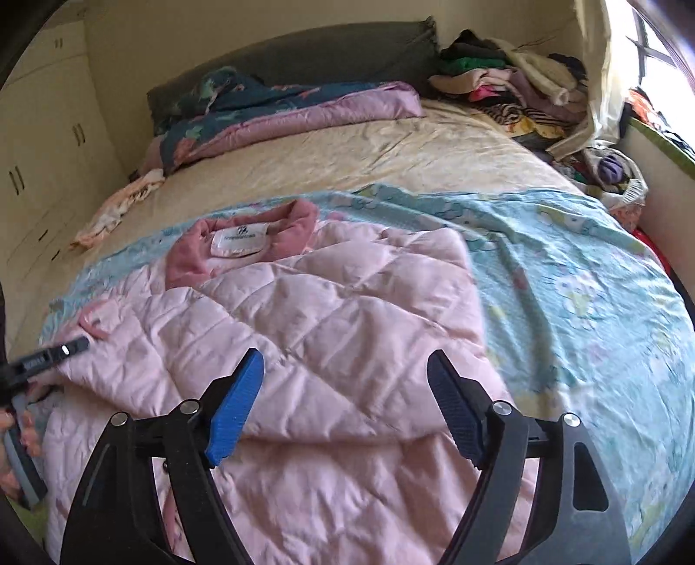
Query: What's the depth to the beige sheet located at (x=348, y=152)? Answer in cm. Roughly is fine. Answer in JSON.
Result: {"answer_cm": 64}
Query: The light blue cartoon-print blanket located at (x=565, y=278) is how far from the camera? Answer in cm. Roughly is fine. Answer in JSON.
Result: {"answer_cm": 24}
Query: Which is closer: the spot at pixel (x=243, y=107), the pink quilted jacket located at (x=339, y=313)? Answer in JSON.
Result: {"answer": "pink quilted jacket located at (x=339, y=313)"}
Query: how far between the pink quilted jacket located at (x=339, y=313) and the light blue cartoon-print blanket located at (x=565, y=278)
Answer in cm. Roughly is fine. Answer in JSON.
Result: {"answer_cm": 28}
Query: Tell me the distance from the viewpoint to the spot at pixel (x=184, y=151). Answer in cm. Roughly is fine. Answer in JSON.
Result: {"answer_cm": 93}
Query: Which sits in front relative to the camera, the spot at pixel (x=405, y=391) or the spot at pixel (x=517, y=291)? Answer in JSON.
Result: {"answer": "spot at pixel (x=405, y=391)"}
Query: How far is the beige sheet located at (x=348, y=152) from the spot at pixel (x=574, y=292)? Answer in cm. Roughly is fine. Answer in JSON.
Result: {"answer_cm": 61}
